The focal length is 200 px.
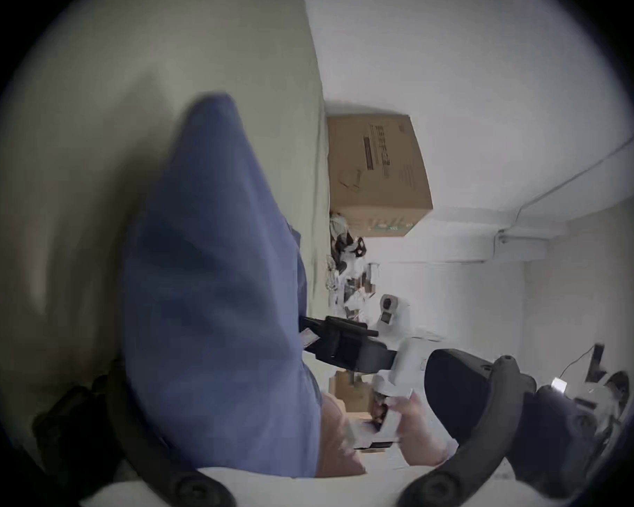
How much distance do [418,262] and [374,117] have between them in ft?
10.572

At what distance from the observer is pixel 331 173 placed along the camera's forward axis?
34.79 inches

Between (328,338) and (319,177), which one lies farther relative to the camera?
(319,177)

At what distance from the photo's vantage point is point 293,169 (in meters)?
0.259

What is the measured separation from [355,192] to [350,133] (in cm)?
36.3

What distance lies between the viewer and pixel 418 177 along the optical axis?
0.832m

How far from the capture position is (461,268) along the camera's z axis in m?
3.395

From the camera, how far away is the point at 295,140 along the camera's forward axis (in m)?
0.260

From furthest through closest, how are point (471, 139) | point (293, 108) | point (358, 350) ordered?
1. point (471, 139)
2. point (293, 108)
3. point (358, 350)

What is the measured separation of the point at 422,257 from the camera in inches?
135.19

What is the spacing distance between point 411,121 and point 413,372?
4.144 feet

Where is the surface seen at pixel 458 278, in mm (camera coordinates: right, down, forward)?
(2902, 498, 3370)

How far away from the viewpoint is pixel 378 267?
3.557m

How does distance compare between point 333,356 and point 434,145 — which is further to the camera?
point 434,145

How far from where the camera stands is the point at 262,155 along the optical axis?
0.155 m

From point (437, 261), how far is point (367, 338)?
3934 mm

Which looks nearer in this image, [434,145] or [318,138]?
[318,138]

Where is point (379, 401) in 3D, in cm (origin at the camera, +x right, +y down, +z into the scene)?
(8.4, 19.7, 20.7)

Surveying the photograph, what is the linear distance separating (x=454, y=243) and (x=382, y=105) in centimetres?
351.8

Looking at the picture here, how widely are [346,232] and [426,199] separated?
418mm

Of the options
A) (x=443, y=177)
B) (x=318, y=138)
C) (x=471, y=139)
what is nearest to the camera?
(x=318, y=138)

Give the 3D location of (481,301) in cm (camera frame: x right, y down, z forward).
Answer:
(351.7, 98.5, 320.0)

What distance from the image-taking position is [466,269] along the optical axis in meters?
3.371
